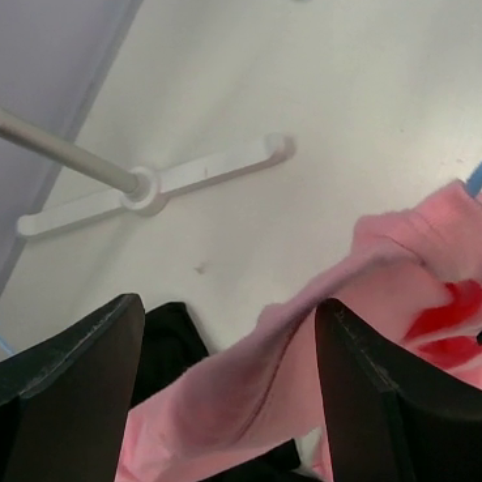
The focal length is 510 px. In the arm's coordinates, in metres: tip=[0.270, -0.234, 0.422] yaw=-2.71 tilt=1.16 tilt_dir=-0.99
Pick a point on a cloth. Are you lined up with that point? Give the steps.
Cloth: at (399, 281)
Where the gripper would land if it went straight down: (365, 362)
Error right in the picture ≈ 0.048 m
Error up in the picture ≈ 0.010 m
Picture right, in the arm's axes = (cos(yaw), sin(yaw)) = (cos(-2.71), sin(-2.71)) = (-0.908, -0.418)
Picture up, in the arm's axes = (-sin(yaw), cos(yaw)) = (0.418, -0.908)
Move = error right × picture right + error up × picture up = 0.048 × (-0.908, -0.418) + 0.010 × (0.418, -0.908) = (-0.039, -0.029) m
Target = tip + move = (0.270, -0.234) + (-0.039, -0.029) = (0.231, -0.263) m
Length of the move = √((-0.039)² + (-0.029)²) = 0.049 m
Lined up (within 0.02 m)? 0.049 ≥ 0.02, so no
